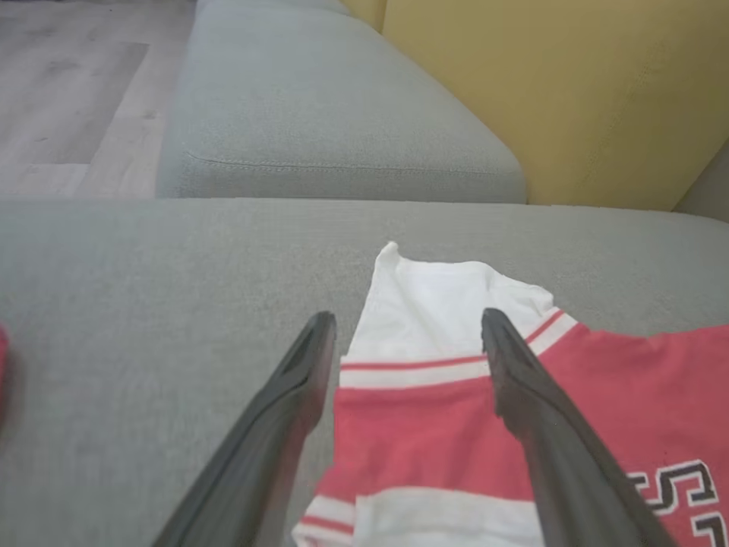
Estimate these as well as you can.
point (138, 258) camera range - 10.5 in
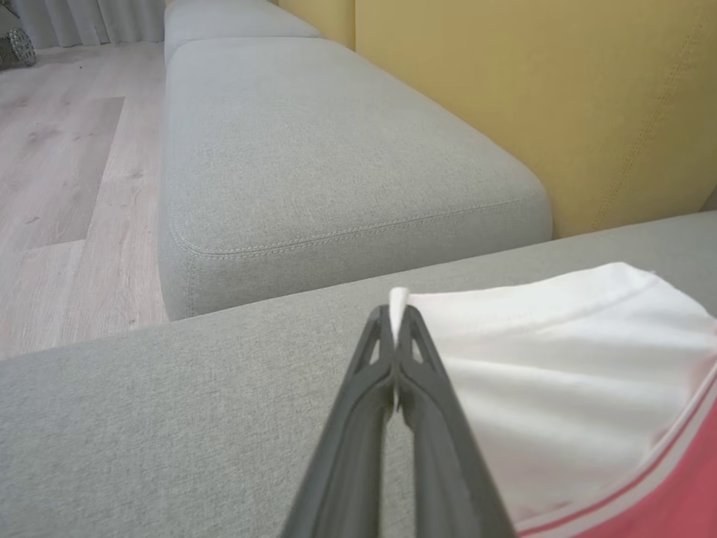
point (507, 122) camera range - 26.1 in
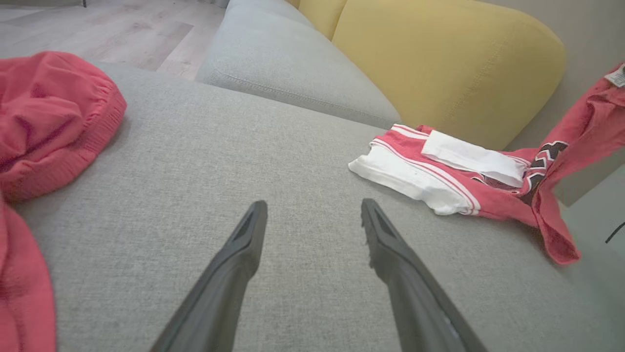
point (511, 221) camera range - 12.5 in
